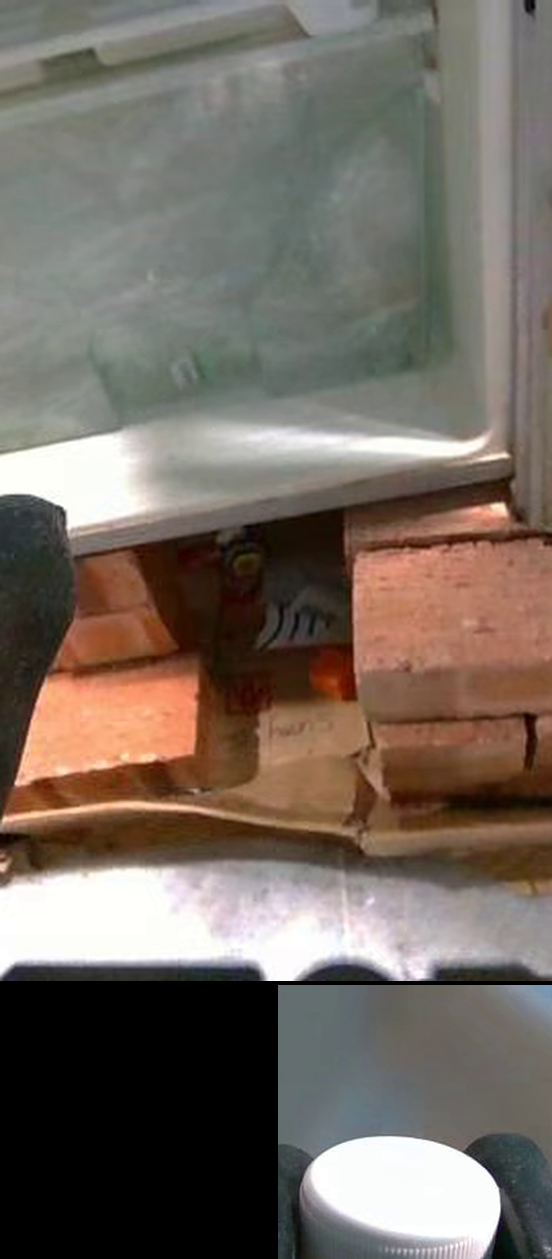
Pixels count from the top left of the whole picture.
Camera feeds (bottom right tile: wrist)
<question>How far back from the lens is the spot at pixel (281, 1205)? Give it in centimeters.</question>
<answer>approximately 7.3 centimeters</answer>
<question>Give an estimate of the distance between the white cap at pixel (399, 1226) and the spot at pixel (462, 1198). Give it in centimeters.</question>
<answer>approximately 1.1 centimeters</answer>
<question>Is it more than 3 centimeters from the camera to the spot at pixel (547, 1196)?</question>
<answer>yep</answer>
<question>What's the camera's distance to the spot at pixel (335, 1205)? Give it in centimeters.</question>
<answer>approximately 6.8 centimeters</answer>
<question>How far from the camera would you say the white cap at pixel (399, 1226) is? Give it in centimeters.</question>
<answer>approximately 6.6 centimeters</answer>
<question>What's the z-distance of the spot at pixel (410, 1214) from the camera? Give it in centimeters.</question>
<answer>approximately 6.8 centimeters</answer>
